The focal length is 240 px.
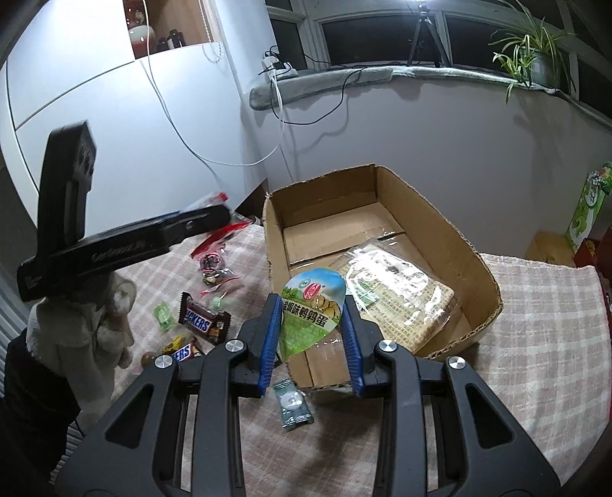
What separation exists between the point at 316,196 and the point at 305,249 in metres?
0.080

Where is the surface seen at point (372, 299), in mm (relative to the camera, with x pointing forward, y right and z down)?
(185, 53, 48)

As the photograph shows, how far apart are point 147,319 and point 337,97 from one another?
0.637 m

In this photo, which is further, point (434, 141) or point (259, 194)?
point (259, 194)

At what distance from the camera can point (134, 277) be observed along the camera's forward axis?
34.6 cm

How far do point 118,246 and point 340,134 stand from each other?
0.623 m

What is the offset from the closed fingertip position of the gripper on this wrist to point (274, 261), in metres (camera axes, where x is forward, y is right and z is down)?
(0.100, -0.034, -0.017)

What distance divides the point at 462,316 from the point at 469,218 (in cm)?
55.5

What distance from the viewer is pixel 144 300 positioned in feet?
0.977

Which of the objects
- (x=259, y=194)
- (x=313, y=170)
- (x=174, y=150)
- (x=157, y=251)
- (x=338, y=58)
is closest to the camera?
(x=157, y=251)

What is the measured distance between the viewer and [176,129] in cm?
45.7

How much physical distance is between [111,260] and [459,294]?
0.270 meters

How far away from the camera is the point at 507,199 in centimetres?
49.0

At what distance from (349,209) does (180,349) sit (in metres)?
0.290

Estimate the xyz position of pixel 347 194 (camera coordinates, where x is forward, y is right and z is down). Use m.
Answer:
(0.337, 0.057, -0.068)

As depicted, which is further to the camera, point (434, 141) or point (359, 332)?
point (434, 141)

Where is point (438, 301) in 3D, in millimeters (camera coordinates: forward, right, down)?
(167, 107, 49)

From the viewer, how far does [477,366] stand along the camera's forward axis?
145 mm

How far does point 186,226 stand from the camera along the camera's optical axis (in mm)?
143

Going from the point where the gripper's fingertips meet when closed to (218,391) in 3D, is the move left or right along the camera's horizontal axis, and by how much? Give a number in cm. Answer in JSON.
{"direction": "left", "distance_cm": 2.7}

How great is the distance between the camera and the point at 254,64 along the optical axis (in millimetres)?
619

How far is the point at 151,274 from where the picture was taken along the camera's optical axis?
34.2 cm

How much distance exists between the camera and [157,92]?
1.227 ft

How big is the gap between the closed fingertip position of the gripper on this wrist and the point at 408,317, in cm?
8.7

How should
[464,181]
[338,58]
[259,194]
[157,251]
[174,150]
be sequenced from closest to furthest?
1. [157,251]
2. [174,150]
3. [464,181]
4. [259,194]
5. [338,58]

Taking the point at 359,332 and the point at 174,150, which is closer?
the point at 359,332

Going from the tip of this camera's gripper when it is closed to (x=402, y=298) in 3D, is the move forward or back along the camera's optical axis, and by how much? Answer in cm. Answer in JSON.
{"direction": "forward", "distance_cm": 4.8}
